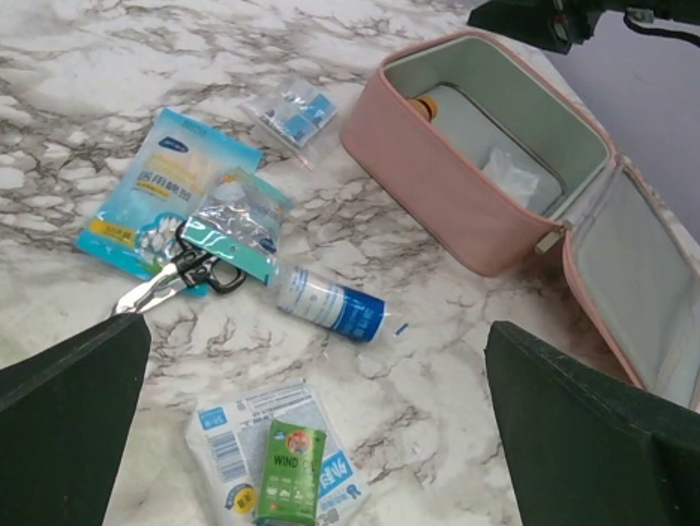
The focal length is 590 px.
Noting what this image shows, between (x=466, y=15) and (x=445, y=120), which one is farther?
(x=466, y=15)

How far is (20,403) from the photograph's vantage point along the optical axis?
0.290 ft

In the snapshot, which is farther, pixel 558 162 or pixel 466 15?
pixel 466 15

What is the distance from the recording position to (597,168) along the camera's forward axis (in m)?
0.633

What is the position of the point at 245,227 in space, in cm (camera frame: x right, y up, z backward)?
(-8.1, 2.8, -45.2)

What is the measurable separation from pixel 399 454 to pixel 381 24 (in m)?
0.590

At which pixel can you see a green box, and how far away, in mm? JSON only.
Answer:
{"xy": [291, 474], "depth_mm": 341}

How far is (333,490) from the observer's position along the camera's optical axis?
362 millimetres

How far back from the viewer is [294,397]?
1.281 ft

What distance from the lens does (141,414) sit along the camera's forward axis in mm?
356

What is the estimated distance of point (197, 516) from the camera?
336mm

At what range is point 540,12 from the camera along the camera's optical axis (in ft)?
1.505

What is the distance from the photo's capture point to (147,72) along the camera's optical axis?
537 mm

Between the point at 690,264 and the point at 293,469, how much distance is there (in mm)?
558

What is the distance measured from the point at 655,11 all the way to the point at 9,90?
48.0cm

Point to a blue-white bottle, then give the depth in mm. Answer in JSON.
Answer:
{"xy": [329, 304], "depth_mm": 434}

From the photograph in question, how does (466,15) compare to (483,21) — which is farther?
(466,15)

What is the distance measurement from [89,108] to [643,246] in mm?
555

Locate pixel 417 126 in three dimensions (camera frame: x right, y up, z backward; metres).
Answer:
(0.060, 0.122, -0.525)
